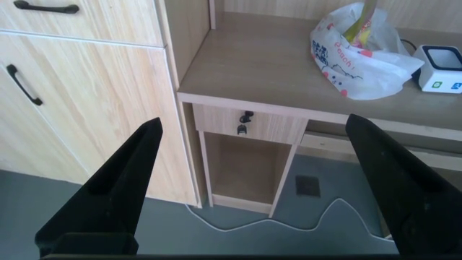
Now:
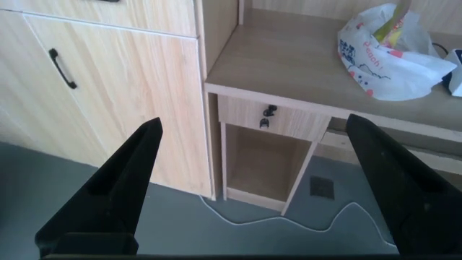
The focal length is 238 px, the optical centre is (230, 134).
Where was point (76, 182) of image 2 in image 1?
[53, 201]
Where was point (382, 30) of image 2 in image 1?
[352, 30]
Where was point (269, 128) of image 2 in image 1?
[247, 134]
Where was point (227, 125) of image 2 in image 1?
[205, 133]
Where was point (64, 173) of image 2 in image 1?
[40, 192]
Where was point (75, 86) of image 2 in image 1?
[40, 102]
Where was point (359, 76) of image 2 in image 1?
[333, 77]
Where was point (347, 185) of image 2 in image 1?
[332, 182]
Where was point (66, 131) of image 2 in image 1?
[37, 148]
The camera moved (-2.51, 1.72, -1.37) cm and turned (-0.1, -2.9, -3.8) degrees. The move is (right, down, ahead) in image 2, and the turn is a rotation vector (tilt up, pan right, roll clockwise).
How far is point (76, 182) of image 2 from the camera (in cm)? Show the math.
Same point in image 1: (53, 201)
Lens distortion: small
Without the rotation = (53, 201) rotated by (0.1, 2.9, 3.8) degrees = (67, 187)
Shift in x = 67 - 76 = -9 px, too small to triangulate
Estimated depth ≈ 101.8 cm
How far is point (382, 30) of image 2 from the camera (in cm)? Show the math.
Same point in image 1: (352, 30)
Lens distortion: small
Without the rotation = (352, 30) rotated by (0.1, 2.9, 3.8) degrees = (375, 35)
Shift in x = 375 - 382 = -7 px, too small to triangulate
Estimated depth ≈ 51.8 cm
